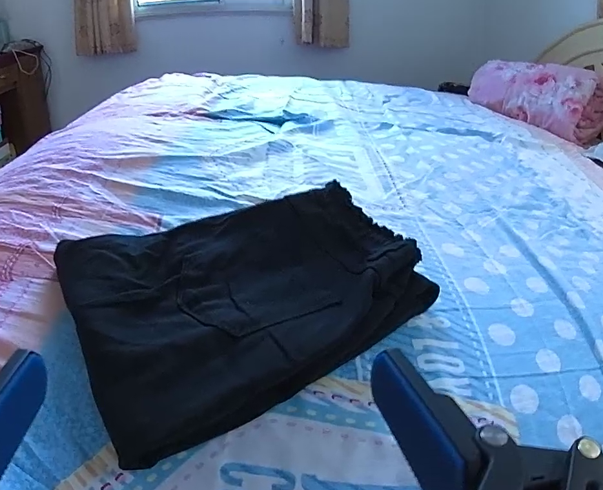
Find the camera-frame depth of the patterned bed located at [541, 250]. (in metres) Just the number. 0.467
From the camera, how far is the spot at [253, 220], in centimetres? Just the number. 37.3
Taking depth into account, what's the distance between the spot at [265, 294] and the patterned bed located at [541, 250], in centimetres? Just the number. 39.6
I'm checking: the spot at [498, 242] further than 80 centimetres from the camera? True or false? False
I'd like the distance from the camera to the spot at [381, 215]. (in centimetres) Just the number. 51.2
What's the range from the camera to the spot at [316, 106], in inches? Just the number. 39.5
